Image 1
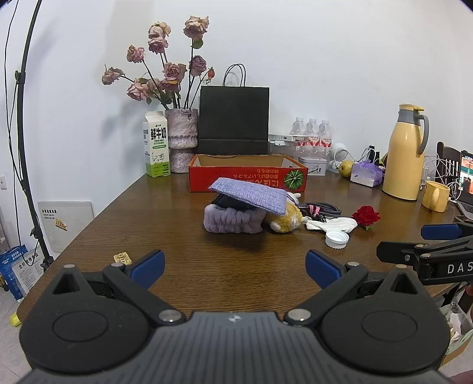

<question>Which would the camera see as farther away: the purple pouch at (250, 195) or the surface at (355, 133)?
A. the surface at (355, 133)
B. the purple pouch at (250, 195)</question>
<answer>A. the surface at (355, 133)</answer>
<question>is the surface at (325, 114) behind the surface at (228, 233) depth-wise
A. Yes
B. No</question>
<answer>A. Yes</answer>
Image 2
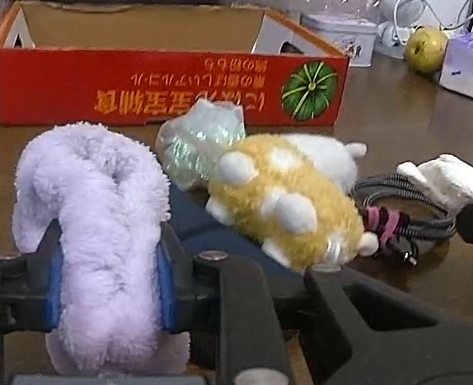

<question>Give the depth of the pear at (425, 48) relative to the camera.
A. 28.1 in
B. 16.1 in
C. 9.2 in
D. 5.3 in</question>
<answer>A. 28.1 in</answer>
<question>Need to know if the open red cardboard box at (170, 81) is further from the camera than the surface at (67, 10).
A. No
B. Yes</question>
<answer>A. No</answer>
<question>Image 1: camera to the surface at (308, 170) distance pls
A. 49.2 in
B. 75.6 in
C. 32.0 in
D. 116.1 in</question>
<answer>C. 32.0 in</answer>
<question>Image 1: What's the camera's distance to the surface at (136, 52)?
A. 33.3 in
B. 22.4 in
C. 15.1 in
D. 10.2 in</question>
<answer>B. 22.4 in</answer>
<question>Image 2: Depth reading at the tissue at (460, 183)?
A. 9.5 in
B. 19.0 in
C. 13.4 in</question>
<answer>A. 9.5 in</answer>
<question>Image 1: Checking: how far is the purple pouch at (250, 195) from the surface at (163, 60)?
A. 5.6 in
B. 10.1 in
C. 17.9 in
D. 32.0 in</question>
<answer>D. 32.0 in</answer>
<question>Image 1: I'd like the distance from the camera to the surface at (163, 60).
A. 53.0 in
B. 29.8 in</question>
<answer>B. 29.8 in</answer>
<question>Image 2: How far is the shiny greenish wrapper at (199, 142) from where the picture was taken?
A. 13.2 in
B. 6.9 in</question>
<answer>A. 13.2 in</answer>
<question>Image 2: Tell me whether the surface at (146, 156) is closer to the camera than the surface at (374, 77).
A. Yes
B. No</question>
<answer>A. Yes</answer>
